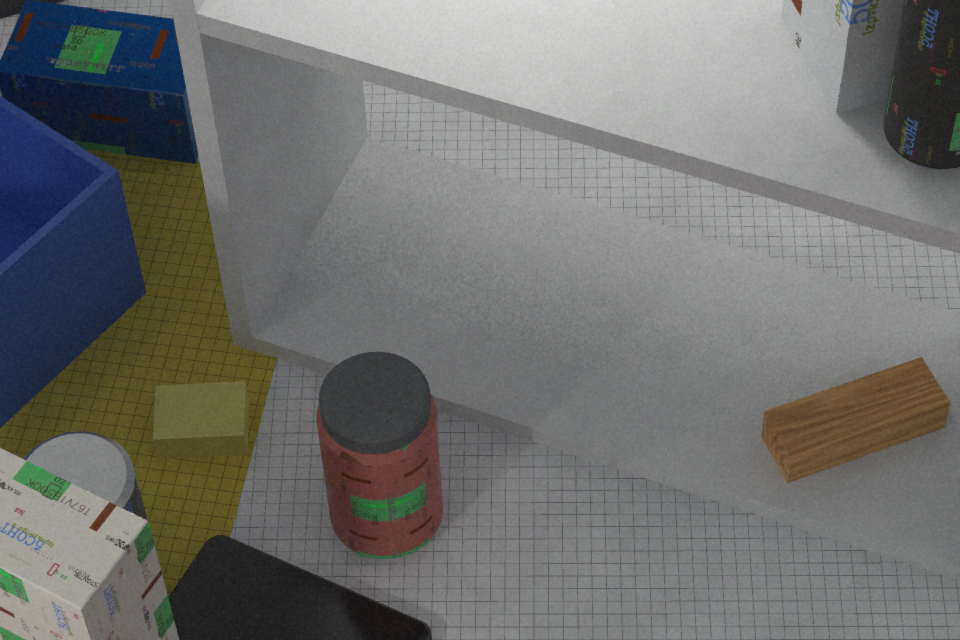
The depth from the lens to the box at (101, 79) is 5.0 ft.
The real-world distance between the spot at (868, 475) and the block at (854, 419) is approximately 0.1 ft.
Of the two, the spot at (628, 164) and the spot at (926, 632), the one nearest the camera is the spot at (926, 632).
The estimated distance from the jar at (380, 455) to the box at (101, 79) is 1.2 ft.
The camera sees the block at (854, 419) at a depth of 4.5 ft.
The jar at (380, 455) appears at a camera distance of 4.2 ft.
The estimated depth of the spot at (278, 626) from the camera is 4.4 ft.
